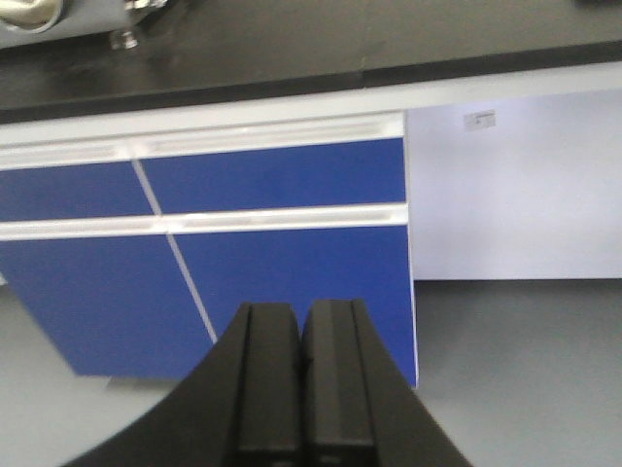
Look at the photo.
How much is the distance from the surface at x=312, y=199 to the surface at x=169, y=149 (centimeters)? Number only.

21.9

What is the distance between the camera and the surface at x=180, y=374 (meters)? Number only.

1.066

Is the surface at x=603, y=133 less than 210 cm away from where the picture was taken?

yep

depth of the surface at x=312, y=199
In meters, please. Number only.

0.707

